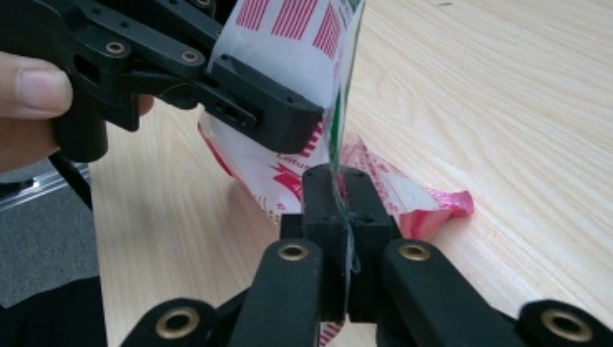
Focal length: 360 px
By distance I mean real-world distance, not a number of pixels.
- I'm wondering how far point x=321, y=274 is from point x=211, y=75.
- 84 millimetres
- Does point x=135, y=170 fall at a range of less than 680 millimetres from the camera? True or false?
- true
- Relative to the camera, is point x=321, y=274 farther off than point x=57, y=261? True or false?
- false
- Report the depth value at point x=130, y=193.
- 261 millimetres
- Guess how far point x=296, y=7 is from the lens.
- 108 millimetres
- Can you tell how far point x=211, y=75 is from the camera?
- 122 millimetres
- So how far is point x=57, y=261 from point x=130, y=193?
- 895 millimetres
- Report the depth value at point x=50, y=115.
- 124 millimetres
